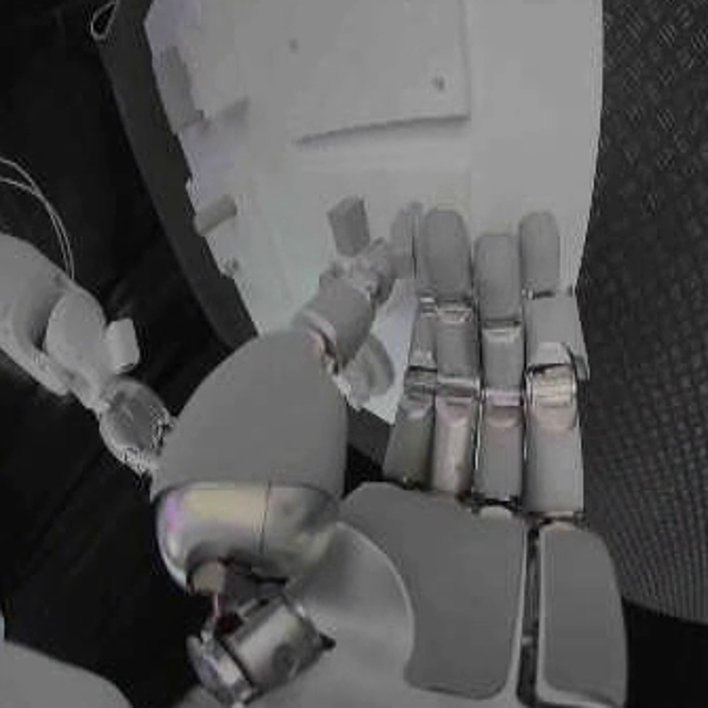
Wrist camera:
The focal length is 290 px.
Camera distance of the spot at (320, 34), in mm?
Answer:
roughly 101 mm
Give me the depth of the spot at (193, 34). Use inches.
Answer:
roughly 5.2 in
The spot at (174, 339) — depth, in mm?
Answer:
roughly 1187 mm
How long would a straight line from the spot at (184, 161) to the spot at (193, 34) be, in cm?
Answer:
roughly 20.2 cm
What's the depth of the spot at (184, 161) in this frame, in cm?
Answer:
roughly 30.4 cm
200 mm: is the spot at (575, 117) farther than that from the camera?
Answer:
no
